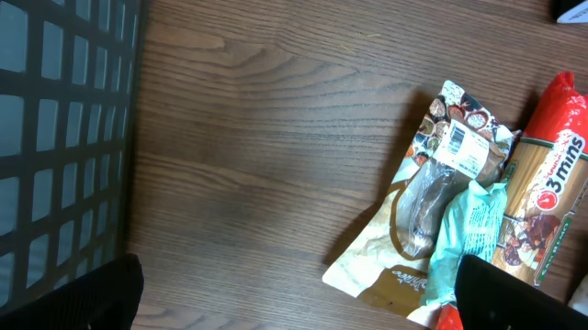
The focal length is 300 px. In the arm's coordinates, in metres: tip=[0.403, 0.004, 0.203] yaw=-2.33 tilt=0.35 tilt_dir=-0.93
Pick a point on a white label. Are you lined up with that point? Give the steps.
White label: at (462, 150)
Spot straight below the gripper: (282, 176)
Error right in the image ≈ 0.162 m
Error up in the image ≈ 0.028 m
Image right, in the arm's axes = (cos(yaw), sin(yaw)) = (cos(-2.33), sin(-2.33)) = (-0.688, -0.725)
Image up, in the arm's axes = (-sin(yaw), cos(yaw)) = (0.725, -0.688)
Move = error right × image right + error up × image up = 0.162 × (-0.688, -0.725) + 0.028 × (0.725, -0.688) = (-0.091, -0.137) m
New position = tip + move = (0.403, 0.004) + (-0.091, -0.137) = (0.312, -0.133) m
Length of the move = √((-0.091)² + (-0.137)²) = 0.164 m
Lined up (within 0.02 m)? 0.164 ≥ 0.02, so no
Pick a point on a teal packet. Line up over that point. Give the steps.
Teal packet: at (474, 211)
Spot straight below the gripper: (282, 176)
Error right in the image ≈ 0.169 m
Error up in the image ≈ -0.024 m
Image right, in the arm's axes = (cos(yaw), sin(yaw)) = (cos(-2.33), sin(-2.33)) = (-0.688, -0.725)
Image up, in the arm's axes = (-sin(yaw), cos(yaw)) = (0.725, -0.688)
Move = error right × image right + error up × image up = 0.169 × (-0.688, -0.725) + (-0.024) × (0.725, -0.688) = (-0.134, -0.106) m
New position = tip + move = (0.403, 0.004) + (-0.134, -0.106) = (0.269, -0.102) m
Length of the move = √((-0.134)² + (-0.106)²) = 0.171 m
Lined up already (within 0.02 m)? 0.171 ≥ 0.02, so no
